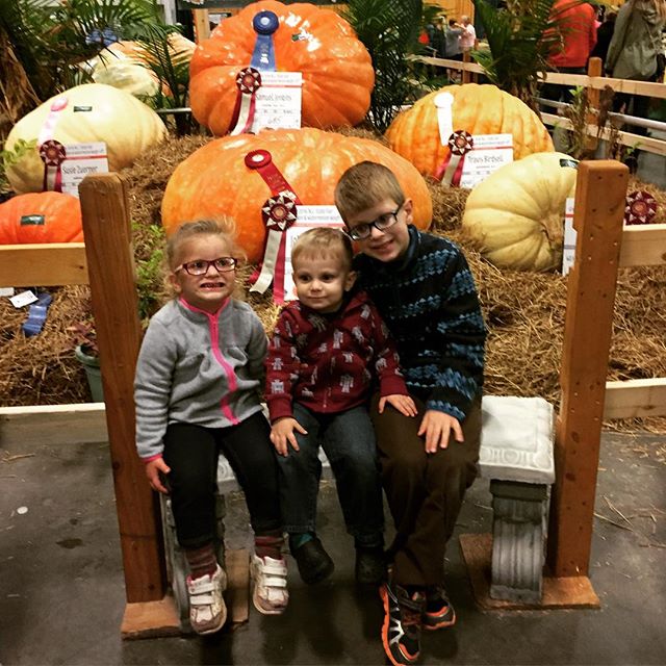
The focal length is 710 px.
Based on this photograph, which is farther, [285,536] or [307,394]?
[285,536]

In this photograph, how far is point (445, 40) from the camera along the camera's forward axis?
8.37m

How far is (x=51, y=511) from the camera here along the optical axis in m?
2.23

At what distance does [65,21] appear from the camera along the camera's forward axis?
3.49 metres

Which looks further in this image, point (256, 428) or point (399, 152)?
point (399, 152)

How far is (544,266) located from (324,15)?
1684 millimetres

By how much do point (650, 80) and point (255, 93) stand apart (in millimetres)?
4789

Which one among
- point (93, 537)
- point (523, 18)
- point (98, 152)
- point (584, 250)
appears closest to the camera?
point (584, 250)

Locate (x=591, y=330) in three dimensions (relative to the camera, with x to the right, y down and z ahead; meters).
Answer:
(0.60, -0.01, 1.63)

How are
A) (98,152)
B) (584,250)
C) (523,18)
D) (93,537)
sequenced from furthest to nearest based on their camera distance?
(523,18) > (98,152) > (93,537) > (584,250)

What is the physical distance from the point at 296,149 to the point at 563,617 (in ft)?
5.84

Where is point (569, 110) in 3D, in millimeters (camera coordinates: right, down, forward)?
(1405, -1319, 4199)

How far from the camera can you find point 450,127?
3.35 m

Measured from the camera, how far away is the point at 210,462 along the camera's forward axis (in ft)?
5.12

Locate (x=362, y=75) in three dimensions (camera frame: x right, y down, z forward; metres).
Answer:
(0.14, -1.22, 3.34)

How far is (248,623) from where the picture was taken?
1759mm

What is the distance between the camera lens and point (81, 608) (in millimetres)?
1827

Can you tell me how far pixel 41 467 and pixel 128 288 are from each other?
1.23 meters

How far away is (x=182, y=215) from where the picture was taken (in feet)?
8.53

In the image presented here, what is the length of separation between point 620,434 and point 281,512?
4.92 feet

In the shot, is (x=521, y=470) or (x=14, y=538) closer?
(x=521, y=470)

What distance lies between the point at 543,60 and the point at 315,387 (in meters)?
3.09

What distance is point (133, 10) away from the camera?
351 cm
